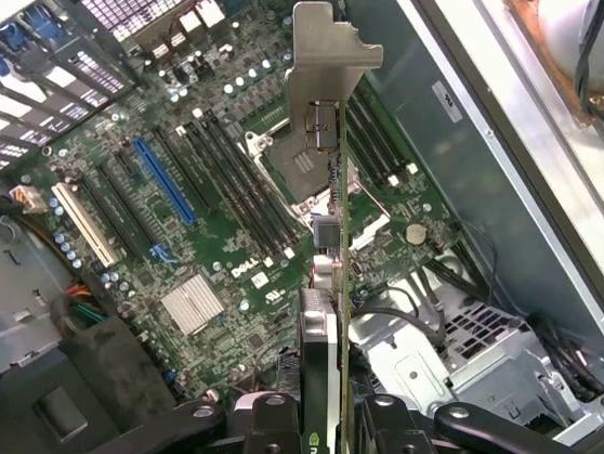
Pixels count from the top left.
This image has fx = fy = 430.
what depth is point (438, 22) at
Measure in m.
Close to 0.251 m.

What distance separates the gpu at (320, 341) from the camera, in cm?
Roughly 13.0 cm.

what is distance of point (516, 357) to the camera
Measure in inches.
Roughly 12.8 in from the viewpoint.

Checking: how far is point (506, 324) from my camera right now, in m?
The depth is 0.347 m.

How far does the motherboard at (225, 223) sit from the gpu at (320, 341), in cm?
It comes to 27.9 cm.

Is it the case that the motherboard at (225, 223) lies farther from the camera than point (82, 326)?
Yes

